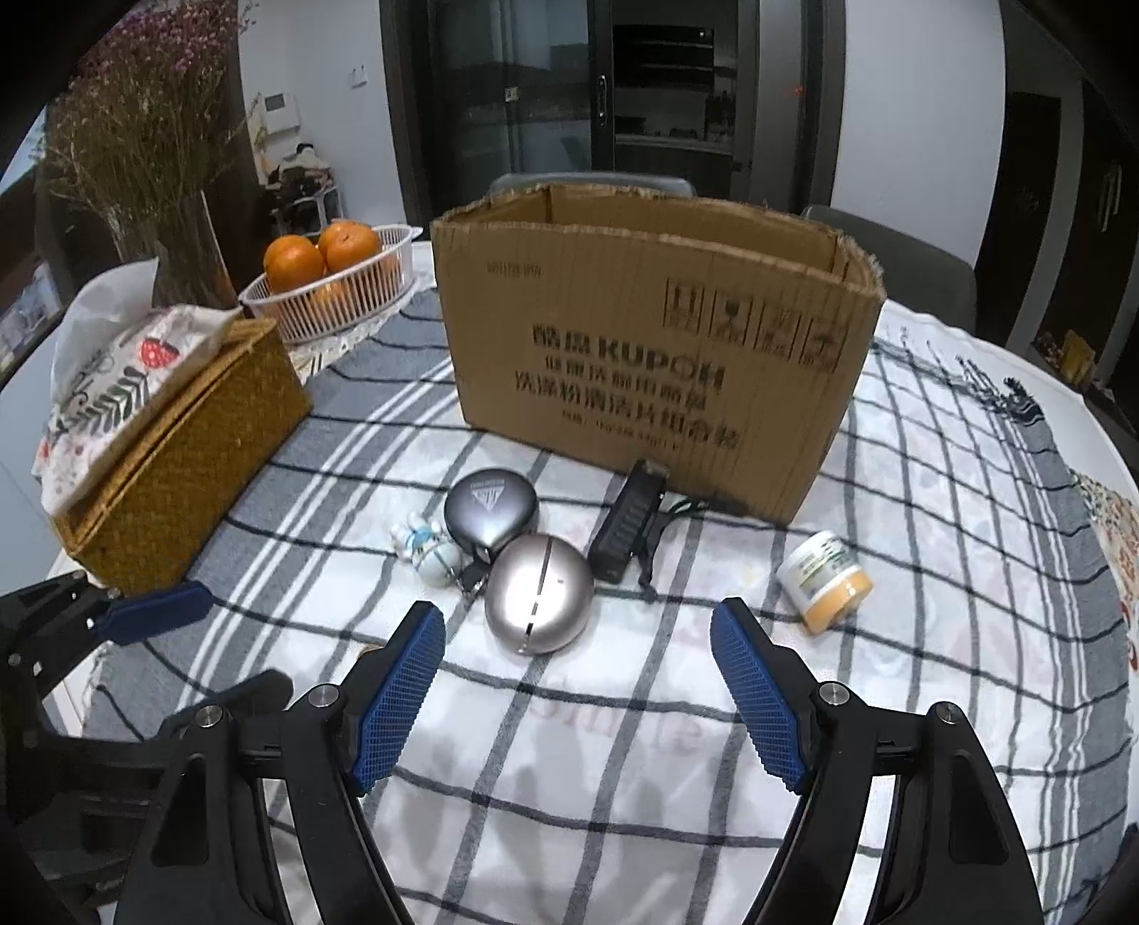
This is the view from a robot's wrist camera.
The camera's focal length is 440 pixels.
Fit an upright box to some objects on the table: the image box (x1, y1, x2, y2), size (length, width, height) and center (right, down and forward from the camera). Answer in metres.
- silver computer mouse: [485, 534, 594, 655]; [0.054, 0.048, 0.028]; [-0.014, 0.066, 0.203] m
- small blue white figurine: [391, 513, 462, 588]; [0.051, 0.029, 0.024]; [-0.079, 0.047, 0.228] m

